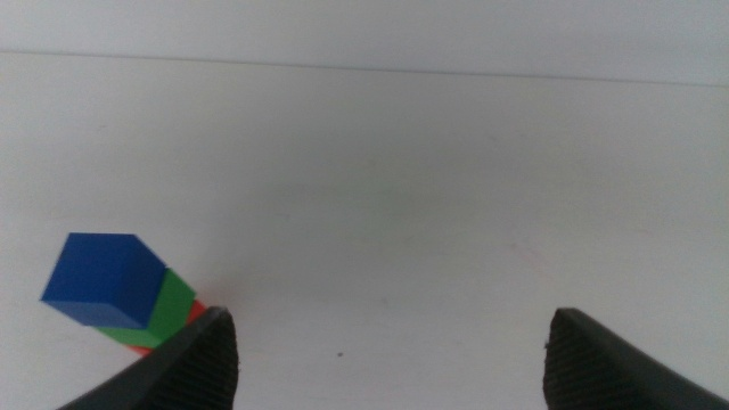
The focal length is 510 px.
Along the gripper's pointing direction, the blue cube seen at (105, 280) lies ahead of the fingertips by 0.198 m.
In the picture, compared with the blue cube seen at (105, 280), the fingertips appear lower.
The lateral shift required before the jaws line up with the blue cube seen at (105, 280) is 0.176 m to the left.
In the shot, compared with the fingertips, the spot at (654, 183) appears higher.
